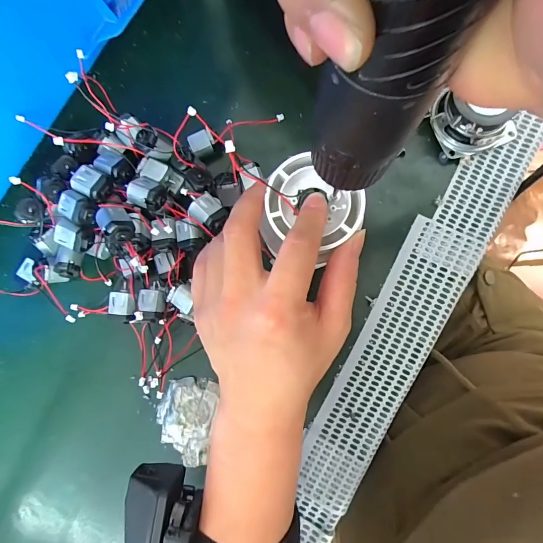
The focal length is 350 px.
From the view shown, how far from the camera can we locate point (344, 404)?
0.874 feet

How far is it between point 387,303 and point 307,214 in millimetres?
125

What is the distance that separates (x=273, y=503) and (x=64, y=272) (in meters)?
0.208

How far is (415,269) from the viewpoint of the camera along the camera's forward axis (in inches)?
10.47

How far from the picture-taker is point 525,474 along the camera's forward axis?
16.7 cm

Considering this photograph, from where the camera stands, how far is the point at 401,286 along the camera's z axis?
267 millimetres

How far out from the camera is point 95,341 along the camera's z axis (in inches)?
13.74

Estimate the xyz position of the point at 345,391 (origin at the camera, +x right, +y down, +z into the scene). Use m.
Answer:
(0.056, 0.091, 0.267)

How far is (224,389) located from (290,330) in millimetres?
68

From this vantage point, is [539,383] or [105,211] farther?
[539,383]

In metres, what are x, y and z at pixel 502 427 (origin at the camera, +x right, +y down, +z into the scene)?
(0.166, 0.112, 0.252)

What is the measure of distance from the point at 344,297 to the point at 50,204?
215 mm

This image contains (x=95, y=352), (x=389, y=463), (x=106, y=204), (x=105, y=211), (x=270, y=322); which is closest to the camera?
(x=270, y=322)

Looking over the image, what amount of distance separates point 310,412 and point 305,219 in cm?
16.4

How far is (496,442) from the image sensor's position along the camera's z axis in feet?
0.812

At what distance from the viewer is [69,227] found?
0.786 ft

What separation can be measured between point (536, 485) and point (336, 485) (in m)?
0.140

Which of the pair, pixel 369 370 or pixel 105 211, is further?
pixel 369 370

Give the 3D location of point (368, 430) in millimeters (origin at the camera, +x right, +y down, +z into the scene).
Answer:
(73, 119, 263)

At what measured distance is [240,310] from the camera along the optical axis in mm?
173

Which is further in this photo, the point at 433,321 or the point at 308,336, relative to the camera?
the point at 433,321

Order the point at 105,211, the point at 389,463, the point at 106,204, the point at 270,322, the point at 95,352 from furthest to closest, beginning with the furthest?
the point at 95,352, the point at 389,463, the point at 106,204, the point at 105,211, the point at 270,322

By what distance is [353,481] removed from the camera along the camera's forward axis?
26.1 centimetres
